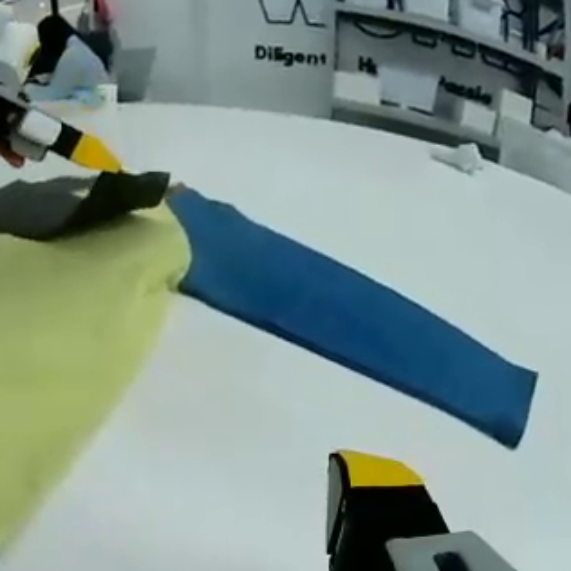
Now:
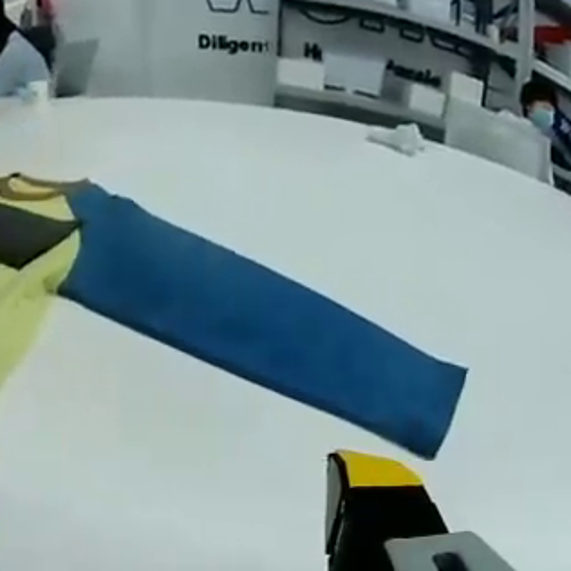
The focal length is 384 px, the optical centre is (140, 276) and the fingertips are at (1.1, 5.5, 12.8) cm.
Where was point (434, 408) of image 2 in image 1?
[514, 405]
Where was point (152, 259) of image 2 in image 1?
[265, 263]
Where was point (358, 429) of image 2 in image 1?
[460, 422]
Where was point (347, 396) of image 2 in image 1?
[449, 394]
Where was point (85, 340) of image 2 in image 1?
[215, 338]
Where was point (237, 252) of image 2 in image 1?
[337, 260]
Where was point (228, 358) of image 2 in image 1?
[348, 357]
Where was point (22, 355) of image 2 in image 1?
[149, 350]
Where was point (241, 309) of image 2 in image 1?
[351, 313]
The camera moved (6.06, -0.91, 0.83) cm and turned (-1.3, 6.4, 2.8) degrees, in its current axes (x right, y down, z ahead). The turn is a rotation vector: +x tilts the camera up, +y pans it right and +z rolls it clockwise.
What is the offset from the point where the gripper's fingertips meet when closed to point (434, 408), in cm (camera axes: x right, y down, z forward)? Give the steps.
Same point in image 1: (514, 405)
Lens distortion: too large to triangulate
Estimated depth ≈ 18.1 cm
Right of the camera ≈ 18.9 cm
Down from the camera ≈ 8.4 cm
Offset = (right, down, depth) − fingertips = (18.9, 8.4, 18.1) − (1.1, 5.5, 12.8) = (17.8, 2.9, 5.3) cm
Would the fingertips close on that exact spot? no
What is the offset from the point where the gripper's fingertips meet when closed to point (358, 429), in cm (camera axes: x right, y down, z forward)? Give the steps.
Same point in image 1: (460, 422)
Lens distortion: too large to triangulate
Estimated depth ≈ 18.3 cm
Right of the camera ≈ 12.6 cm
Down from the camera ≈ 8.8 cm
Offset = (right, down, depth) − fingertips = (12.6, 8.8, 18.3) − (1.1, 5.5, 12.8) = (11.5, 3.3, 5.5) cm
Would the fingertips close on that exact spot? no
